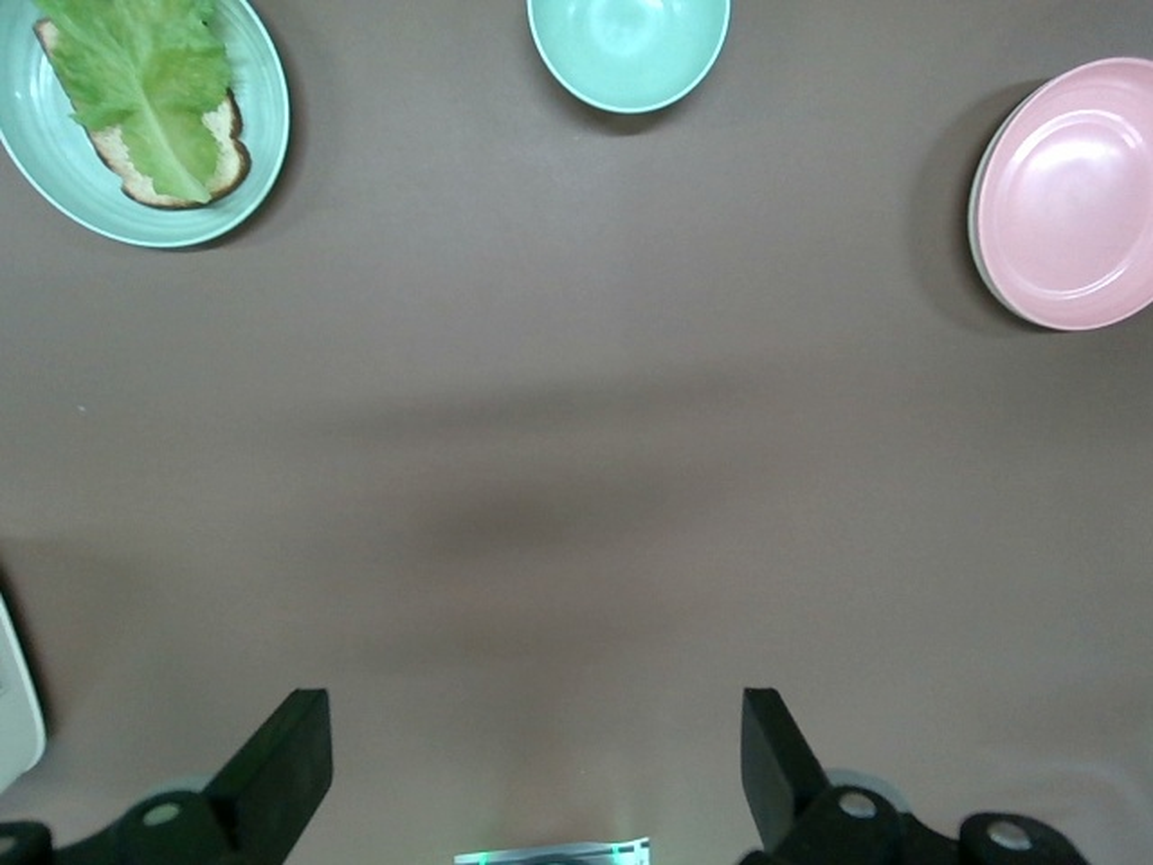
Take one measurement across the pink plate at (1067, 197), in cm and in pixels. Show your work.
Physical span: about 19.0 cm
Edge pixels: (1060, 76), (1060, 328)
Apparent span = 328 - 76 = 252 px
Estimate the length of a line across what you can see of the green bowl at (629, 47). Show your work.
Physical span: about 11.9 cm
Edge pixels: (541, 57), (716, 57)
Apparent span = 716 - 541 = 175 px
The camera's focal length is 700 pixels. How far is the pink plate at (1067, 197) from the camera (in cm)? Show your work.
Distance from the camera = focal length * physical span / apparent span = 700 * 19.0 / 252 = 52.8 cm
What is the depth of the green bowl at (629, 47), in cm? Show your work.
Distance from the camera = focal length * physical span / apparent span = 700 * 11.9 / 175 = 47.6 cm
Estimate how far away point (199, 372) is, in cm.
55.2
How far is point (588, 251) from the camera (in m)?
0.548
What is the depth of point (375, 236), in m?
0.535
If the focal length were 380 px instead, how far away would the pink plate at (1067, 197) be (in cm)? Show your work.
Distance from the camera = focal length * physical span / apparent span = 380 * 19.0 / 252 = 28.7 cm
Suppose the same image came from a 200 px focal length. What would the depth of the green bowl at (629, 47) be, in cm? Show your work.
Distance from the camera = focal length * physical span / apparent span = 200 * 11.9 / 175 = 13.6 cm
